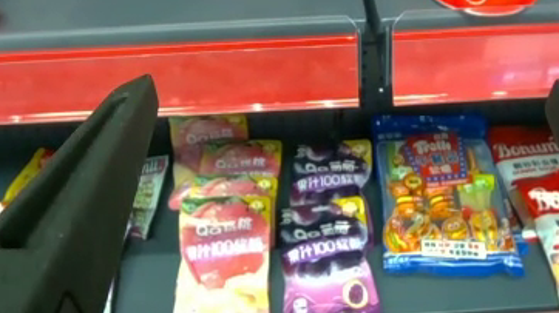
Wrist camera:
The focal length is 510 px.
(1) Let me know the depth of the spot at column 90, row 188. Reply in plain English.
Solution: About 9.1 cm.
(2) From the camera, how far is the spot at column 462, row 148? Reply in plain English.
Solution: It's about 64.8 cm away.
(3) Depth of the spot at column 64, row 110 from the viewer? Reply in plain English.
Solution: That's 28.6 cm.
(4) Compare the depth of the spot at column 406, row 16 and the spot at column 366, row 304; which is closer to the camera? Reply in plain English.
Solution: The spot at column 406, row 16 is closer.
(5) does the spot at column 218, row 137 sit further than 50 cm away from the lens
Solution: Yes
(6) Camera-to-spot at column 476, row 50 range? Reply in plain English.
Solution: The camera is 25.7 cm from the spot at column 476, row 50.
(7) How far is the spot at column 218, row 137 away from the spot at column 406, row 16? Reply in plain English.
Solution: Roughly 45.3 cm in a straight line.
